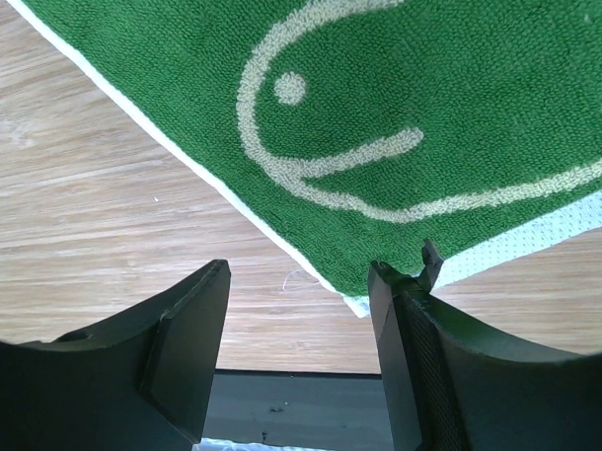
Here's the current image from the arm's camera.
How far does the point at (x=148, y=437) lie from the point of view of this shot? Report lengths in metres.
0.078m.
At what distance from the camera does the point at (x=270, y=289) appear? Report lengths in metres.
0.210m.
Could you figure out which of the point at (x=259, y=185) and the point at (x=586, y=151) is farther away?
The point at (x=259, y=185).
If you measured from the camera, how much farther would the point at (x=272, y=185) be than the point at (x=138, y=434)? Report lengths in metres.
0.091m.
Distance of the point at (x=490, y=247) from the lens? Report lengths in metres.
0.162m.
